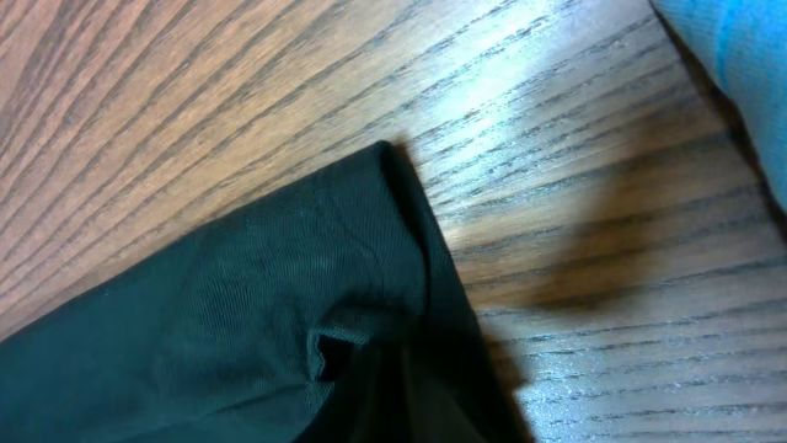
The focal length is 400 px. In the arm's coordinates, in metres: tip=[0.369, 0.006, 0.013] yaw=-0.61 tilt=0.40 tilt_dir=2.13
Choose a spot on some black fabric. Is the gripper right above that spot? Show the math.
Black fabric: pixel (285, 332)
Where the gripper would land: (410, 334)
Offset right in the picture ≈ -0.042 m
Offset up in the picture ≈ -0.010 m
Picture right, in the arm's axes = (cos(yaw), sin(yaw)) = (cos(-0.61), sin(-0.61)) = (0.820, -0.573)
Picture up, in the arm's axes = (-sin(yaw), cos(yaw)) = (0.573, 0.820)
Move = offset right · picture right + offset up · picture up = -0.042 · (0.820, -0.573) + (-0.010) · (0.573, 0.820) = (-0.040, 0.016) m
Target = tip + move = (0.369, 0.006) + (-0.040, 0.016) = (0.329, 0.022) m
Length of the move = √((-0.040)² + 0.016²) = 0.043 m
Lined up (within 0.02 m)? 0.043 ≥ 0.02, so no
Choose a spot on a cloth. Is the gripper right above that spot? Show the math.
Cloth: pixel (731, 30)
Where the gripper would land: (410, 334)
Offset right in the picture ≈ 0.055 m
Offset up in the picture ≈ 0.071 m
Picture right, in the arm's axes = (cos(yaw), sin(yaw)) = (cos(-0.61), sin(-0.61)) = (0.820, -0.573)
Picture up, in the arm's axes = (-sin(yaw), cos(yaw)) = (0.573, 0.820)
Move = offset right · picture right + offset up · picture up = 0.055 · (0.820, -0.573) + 0.071 · (0.573, 0.820) = (0.086, 0.027) m
Target = tip + move = (0.369, 0.006) + (0.086, 0.027) = (0.455, 0.033) m
Length of the move = √(0.086² + 0.027²) = 0.090 m
Lined up (within 0.02 m)? 0.090 ≥ 0.02, so no
